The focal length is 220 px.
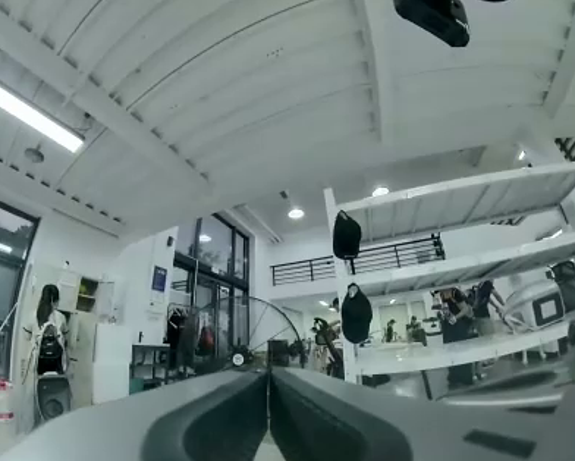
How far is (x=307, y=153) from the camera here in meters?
2.173

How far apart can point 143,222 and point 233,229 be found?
4.152 m

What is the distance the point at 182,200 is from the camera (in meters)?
2.568

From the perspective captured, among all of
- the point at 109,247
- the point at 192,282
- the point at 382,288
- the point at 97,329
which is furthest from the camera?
the point at 192,282

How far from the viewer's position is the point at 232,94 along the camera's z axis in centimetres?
159.8

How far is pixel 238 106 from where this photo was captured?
5.584ft

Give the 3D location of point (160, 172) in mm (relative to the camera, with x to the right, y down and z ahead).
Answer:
(-1382, -678, 2224)

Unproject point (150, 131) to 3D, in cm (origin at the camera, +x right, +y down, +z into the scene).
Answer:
(-119.3, -92.4, 172.1)

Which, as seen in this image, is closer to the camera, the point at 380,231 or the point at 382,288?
the point at 382,288

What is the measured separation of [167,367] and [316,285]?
522.0 cm

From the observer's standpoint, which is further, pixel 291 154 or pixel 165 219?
pixel 165 219

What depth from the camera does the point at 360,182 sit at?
18.486 ft

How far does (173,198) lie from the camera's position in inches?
102.62

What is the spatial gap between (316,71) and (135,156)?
6.045 feet

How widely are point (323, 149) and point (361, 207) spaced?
3.694 feet

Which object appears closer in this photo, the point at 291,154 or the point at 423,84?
the point at 423,84

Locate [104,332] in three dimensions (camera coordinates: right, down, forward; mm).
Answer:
(-2234, 1191, 2000)

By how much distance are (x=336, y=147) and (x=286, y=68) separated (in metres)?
0.868

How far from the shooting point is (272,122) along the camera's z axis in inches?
74.06

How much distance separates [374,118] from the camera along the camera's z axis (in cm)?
185.4

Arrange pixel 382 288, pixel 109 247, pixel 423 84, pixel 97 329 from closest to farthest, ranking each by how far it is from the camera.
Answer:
1. pixel 382 288
2. pixel 423 84
3. pixel 97 329
4. pixel 109 247

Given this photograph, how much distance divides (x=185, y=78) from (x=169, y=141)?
0.665 meters

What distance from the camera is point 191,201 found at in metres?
2.535
